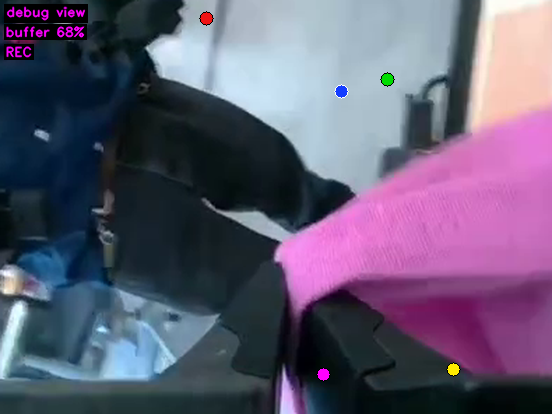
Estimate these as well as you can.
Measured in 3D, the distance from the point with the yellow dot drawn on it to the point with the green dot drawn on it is 1.44m.
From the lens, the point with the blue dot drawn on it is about 1.55m away.
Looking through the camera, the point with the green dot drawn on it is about 1.40m away.
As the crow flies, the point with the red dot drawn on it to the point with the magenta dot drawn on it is 2.67m.
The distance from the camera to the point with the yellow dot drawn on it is 0.06m.
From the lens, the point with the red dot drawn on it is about 2.49m away.
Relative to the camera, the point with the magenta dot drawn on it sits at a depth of 0.08m.
